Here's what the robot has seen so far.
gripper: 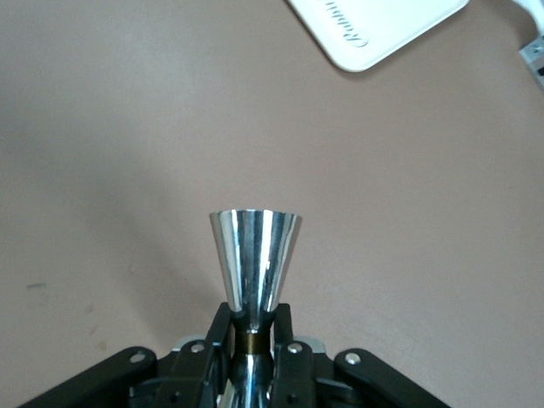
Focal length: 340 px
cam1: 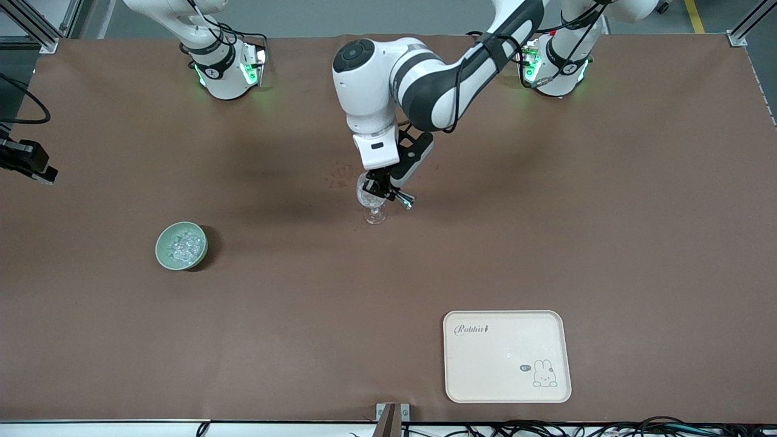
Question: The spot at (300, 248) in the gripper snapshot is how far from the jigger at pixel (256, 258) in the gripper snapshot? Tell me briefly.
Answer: approx 10.2 in

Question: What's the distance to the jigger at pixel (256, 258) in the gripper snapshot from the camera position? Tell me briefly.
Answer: Approximately 5.2 in.

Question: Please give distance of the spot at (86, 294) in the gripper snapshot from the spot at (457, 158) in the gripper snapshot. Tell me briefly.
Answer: About 18.1 in.

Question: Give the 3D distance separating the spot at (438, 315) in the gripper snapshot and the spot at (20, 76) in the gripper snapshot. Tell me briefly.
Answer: Close to 21.8 in.

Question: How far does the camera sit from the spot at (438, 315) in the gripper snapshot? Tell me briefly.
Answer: That's 15.3 in.

